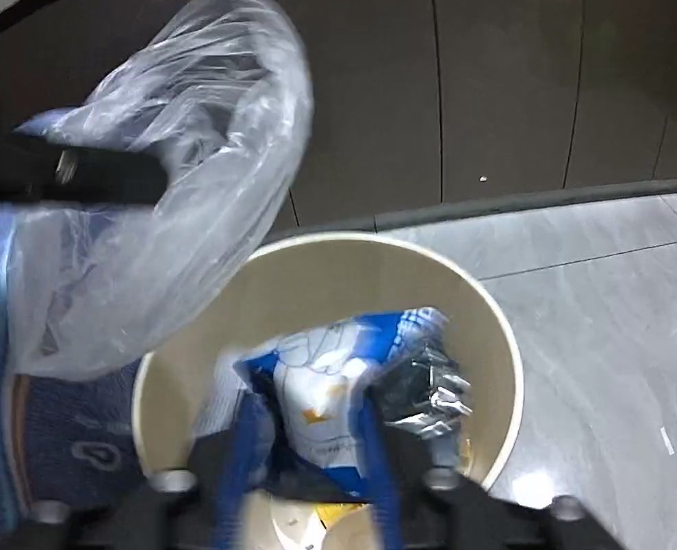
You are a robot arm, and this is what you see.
- Report the depth value at the spot at pixel (141, 413). Use centimeters.
- It's 18.4 centimeters away.
- how far is the spot at pixel (135, 221) from the spot at pixel (408, 453) in real life
Use centimeters.
- About 10.0 centimeters, straight-line.
- Which one is more in the foreground, the spot at pixel (408, 453) or the spot at pixel (310, 154)?
- It looks like the spot at pixel (408, 453) is nearer.
- Is the spot at pixel (387, 11) or the spot at pixel (135, 221) the nearer one?
- The nearer one is the spot at pixel (135, 221).
- Estimate depth: the spot at pixel (7, 383). Use centimeters.
- Around 12.5 centimeters.
- What is the direct line distance between the spot at pixel (387, 11) and the spot at pixel (310, 154)? Use centimeters.
- Estimated: 33.1 centimeters.
- What depth does the camera see the spot at pixel (564, 306) at? Use centimeters.
- Roughly 76.4 centimeters.
